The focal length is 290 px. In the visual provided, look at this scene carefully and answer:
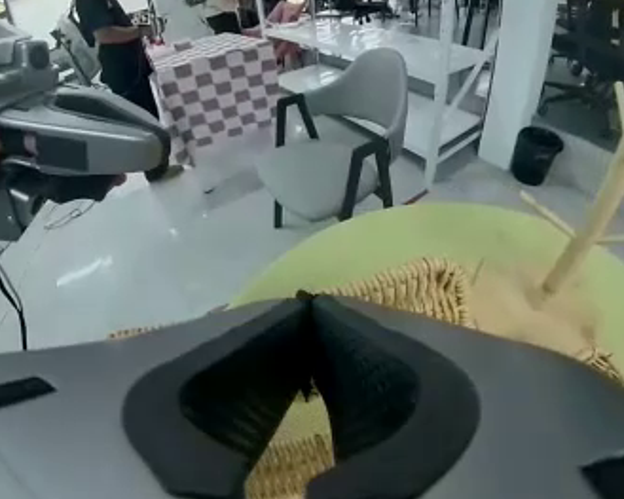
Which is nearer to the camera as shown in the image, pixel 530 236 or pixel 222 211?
pixel 530 236

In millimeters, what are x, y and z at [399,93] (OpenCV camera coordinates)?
(274, -459, 759)

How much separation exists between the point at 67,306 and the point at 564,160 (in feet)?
8.961

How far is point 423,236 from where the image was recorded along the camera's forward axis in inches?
15.72

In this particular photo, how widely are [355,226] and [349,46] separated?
5.348 feet

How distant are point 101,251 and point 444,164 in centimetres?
206.8

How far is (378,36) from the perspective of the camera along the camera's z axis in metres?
1.579

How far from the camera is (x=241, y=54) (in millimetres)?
1168

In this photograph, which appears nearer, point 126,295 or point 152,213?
point 126,295

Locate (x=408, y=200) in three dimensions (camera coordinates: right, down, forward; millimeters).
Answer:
(507, -240, 1449)

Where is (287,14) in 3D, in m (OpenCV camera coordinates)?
(-0.292, -2.611, 2.491)

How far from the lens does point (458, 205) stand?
42.3 cm

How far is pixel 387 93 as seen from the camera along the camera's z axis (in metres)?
0.819

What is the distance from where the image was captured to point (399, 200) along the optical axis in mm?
1463

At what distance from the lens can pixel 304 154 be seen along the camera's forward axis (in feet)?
3.413

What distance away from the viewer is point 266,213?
1531 millimetres

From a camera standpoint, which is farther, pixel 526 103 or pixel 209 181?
pixel 209 181

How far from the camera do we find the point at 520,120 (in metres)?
1.215

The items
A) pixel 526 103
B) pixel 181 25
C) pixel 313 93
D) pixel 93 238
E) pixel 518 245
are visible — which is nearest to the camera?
pixel 518 245

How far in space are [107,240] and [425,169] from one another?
1.858m

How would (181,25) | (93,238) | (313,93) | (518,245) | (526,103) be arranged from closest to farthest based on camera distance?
(518,245) → (313,93) → (526,103) → (93,238) → (181,25)

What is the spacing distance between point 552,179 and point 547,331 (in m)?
1.645

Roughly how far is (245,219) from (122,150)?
4.628ft
